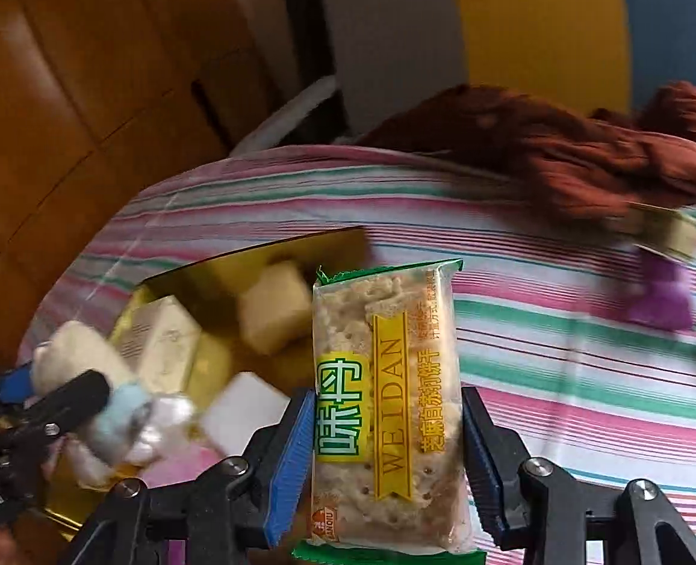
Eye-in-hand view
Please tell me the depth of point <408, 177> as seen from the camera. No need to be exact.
40 centimeters.

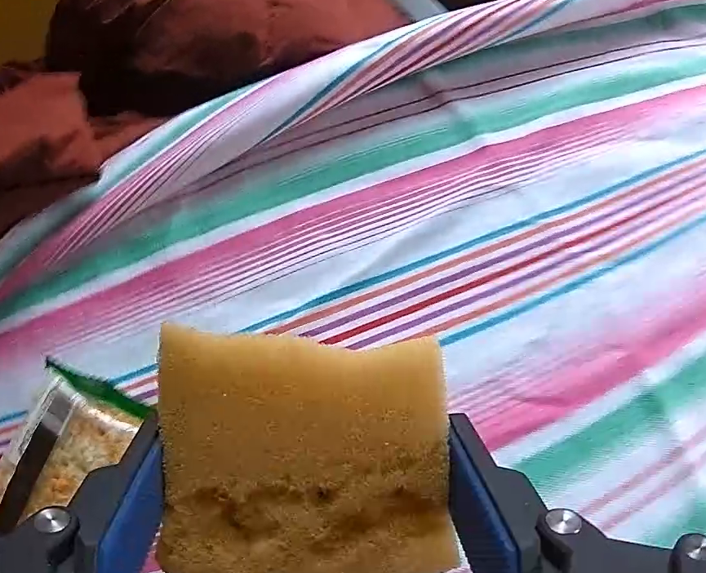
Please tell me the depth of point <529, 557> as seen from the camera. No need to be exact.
7 centimeters.

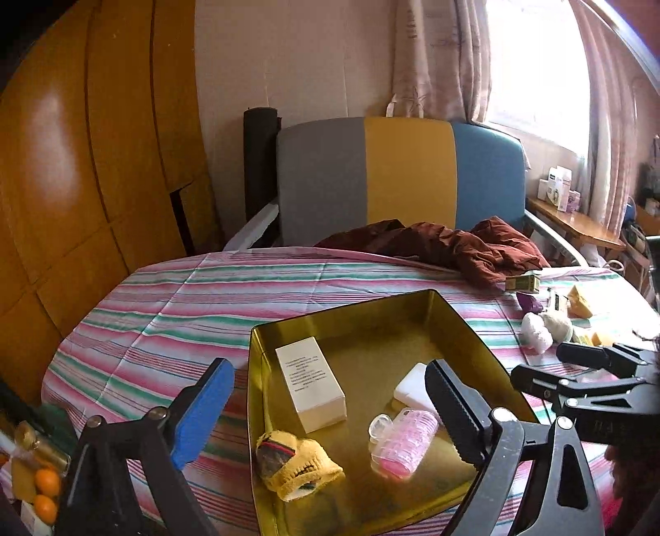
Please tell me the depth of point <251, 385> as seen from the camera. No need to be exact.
26 centimeters.

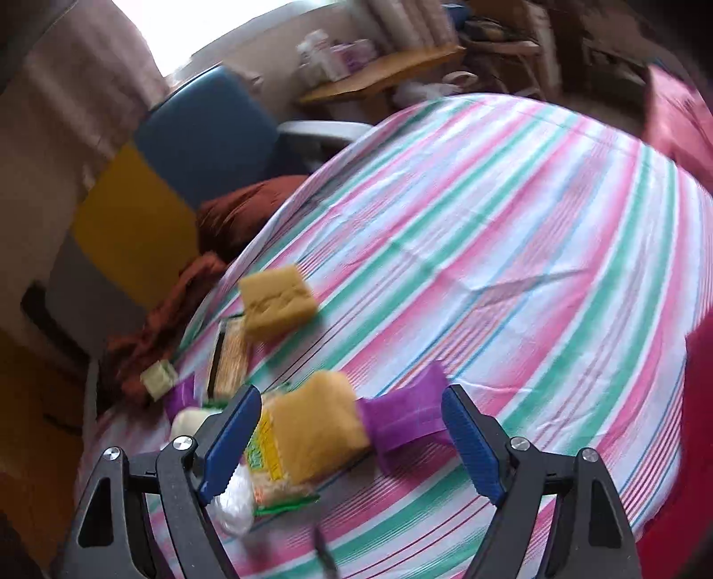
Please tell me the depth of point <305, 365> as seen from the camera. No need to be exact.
24 centimeters.

